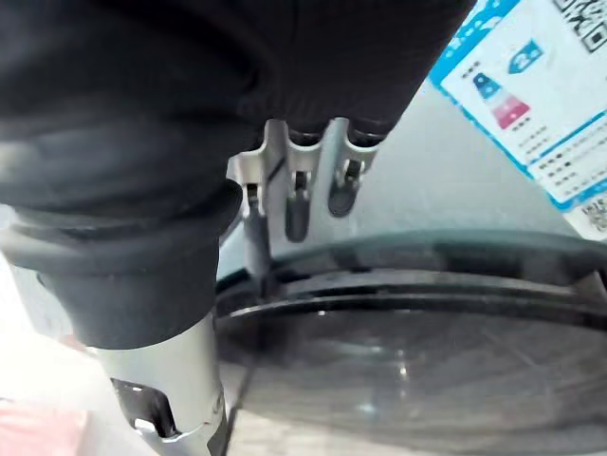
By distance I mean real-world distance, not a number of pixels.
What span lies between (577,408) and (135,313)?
23.6 centimetres

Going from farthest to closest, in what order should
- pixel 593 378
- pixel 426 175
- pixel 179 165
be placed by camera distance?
pixel 593 378
pixel 426 175
pixel 179 165

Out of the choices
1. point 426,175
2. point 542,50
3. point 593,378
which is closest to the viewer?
point 542,50

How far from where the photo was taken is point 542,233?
0.417ft

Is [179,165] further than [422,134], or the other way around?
[422,134]

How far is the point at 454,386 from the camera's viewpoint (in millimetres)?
172

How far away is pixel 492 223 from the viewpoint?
129mm

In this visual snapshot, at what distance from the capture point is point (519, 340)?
15.7cm

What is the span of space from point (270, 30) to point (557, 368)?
0.215 m

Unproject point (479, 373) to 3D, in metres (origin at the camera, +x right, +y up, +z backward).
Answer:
(0.107, -0.078, -0.167)

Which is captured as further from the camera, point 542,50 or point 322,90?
point 542,50

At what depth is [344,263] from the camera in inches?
6.62

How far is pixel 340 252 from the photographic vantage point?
0.540ft

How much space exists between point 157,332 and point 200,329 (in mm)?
11

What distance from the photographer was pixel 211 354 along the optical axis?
0.278 ft

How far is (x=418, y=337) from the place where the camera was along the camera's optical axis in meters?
0.170

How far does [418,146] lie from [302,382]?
0.532ft

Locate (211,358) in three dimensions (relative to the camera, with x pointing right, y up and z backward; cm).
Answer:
(-2.5, -3.5, -8.5)

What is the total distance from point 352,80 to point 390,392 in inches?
7.37

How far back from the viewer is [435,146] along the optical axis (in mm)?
113

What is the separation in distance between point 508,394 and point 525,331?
0.043 m

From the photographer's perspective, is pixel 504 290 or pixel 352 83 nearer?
pixel 352 83

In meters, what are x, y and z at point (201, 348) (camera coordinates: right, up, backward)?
(-0.026, -0.030, -0.079)
